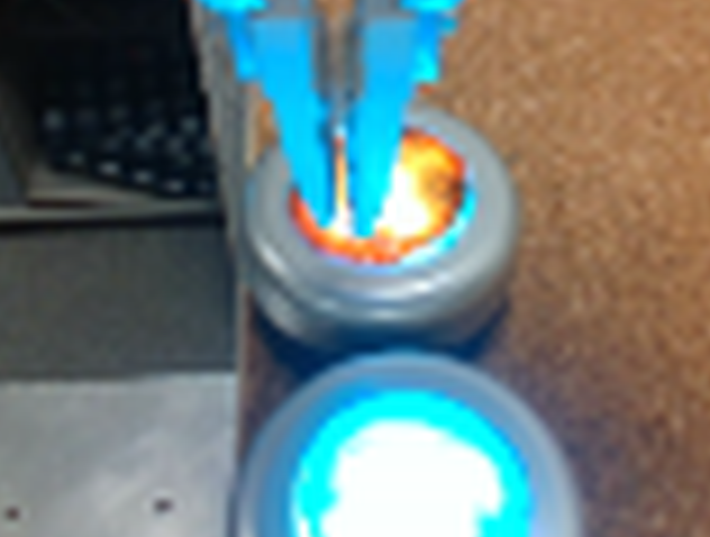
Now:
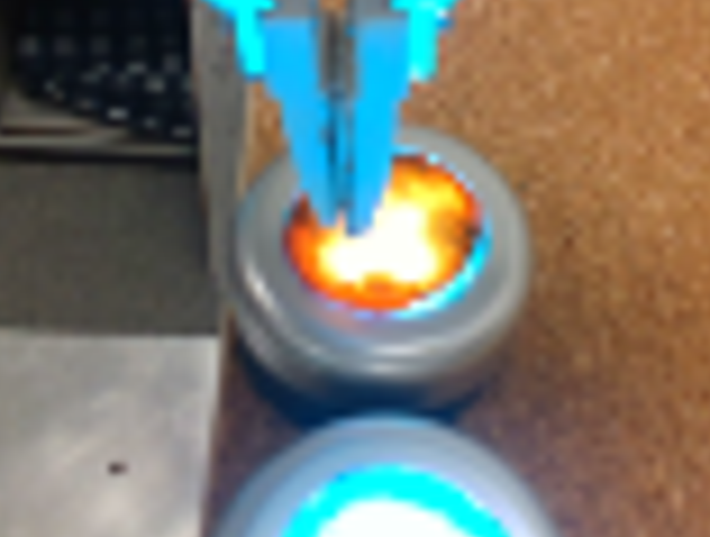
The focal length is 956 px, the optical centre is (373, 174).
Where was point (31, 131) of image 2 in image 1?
[58, 202]
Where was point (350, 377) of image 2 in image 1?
[358, 324]
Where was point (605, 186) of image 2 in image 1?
[588, 150]
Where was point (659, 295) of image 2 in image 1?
[648, 244]
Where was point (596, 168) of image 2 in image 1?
[579, 136]
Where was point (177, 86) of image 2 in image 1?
[197, 146]
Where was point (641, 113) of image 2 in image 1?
[619, 84]
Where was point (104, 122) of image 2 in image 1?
[128, 186]
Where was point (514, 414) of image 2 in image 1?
[518, 359]
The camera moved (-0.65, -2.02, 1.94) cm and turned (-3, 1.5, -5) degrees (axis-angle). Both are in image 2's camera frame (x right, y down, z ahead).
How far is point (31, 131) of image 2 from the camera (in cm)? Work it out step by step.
In image 1: (58, 202)
Lens distortion: small
With the camera's turn undone = (58, 202) rotated by (3, -1.5, 5) degrees = (31, 123)
Shift in y = 123 - 131 = -8 px, too small to triangulate
Depth by eye: about 198.7 cm
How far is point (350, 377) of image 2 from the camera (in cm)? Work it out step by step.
In image 1: (358, 324)
Lens distortion: small
With the camera's turn undone = (358, 324) rotated by (3, -1.5, 5) degrees = (322, 270)
Shift in y = 270 - 377 = -107 px
Pixels from centre = 270 - 174 = 96 px
Depth = (focal length * move down - pixels from centre * move ahead) / shift = (956 * (-2.02) - 96 * 1.94) / (-107) = (-1931.12 - 186.24) / (-107) = -2117.36 / (-107) = 19.8 cm
